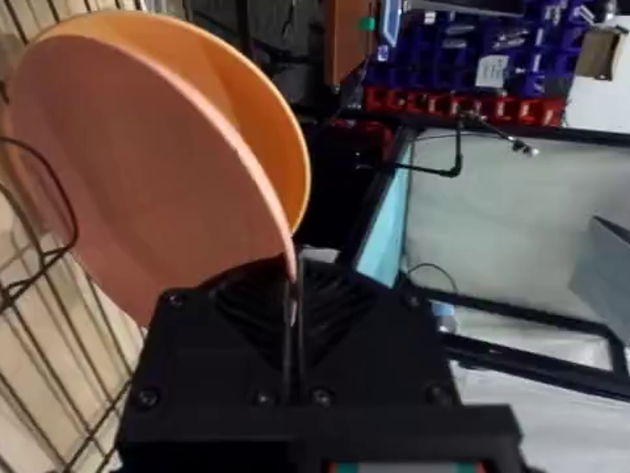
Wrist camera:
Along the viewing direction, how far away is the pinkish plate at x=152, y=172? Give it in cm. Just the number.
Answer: 20.8
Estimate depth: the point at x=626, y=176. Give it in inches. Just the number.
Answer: 88.3
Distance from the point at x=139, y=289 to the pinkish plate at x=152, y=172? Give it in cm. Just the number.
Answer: 7.8
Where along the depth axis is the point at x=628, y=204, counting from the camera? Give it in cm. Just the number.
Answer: 228.6
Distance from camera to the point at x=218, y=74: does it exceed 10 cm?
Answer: yes
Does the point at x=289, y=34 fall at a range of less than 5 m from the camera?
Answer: yes
